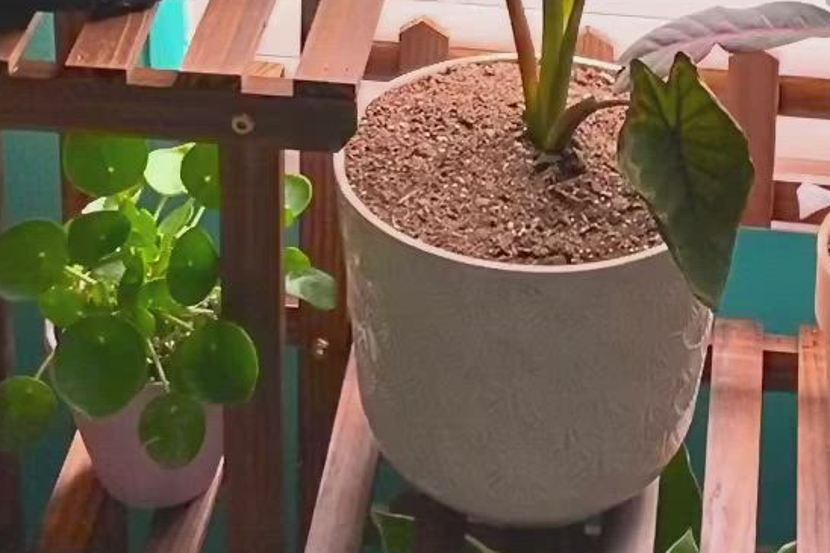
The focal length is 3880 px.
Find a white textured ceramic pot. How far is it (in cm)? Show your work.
Position in the image: (518, 368)
Opposite edges: (349, 305), (686, 426)
Apparent size = sqrt((686 - 349)^2 + (426 - 305)^2) = 358 px
Actual size ≈ 20.1 cm
Depth = focal length * actual size / apparent size = 3880 * 20.1 / 358 = 217.8 cm
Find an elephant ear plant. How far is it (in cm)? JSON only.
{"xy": [550, 126], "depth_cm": 220.6}
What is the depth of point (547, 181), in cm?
219.6
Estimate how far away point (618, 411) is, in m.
2.189
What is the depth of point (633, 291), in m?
2.137
